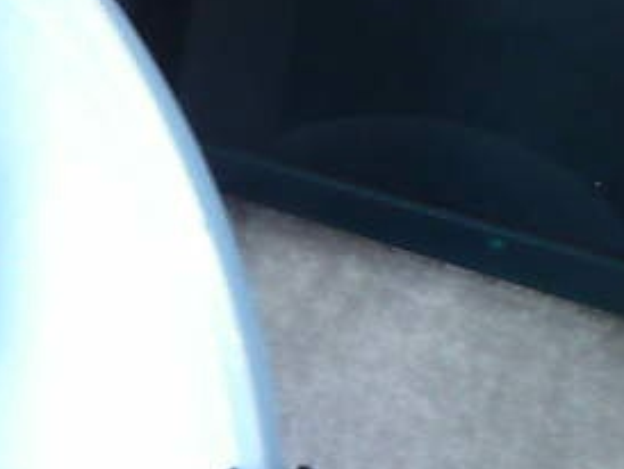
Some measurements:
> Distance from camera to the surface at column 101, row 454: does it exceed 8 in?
no
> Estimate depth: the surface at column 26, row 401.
0.15 m
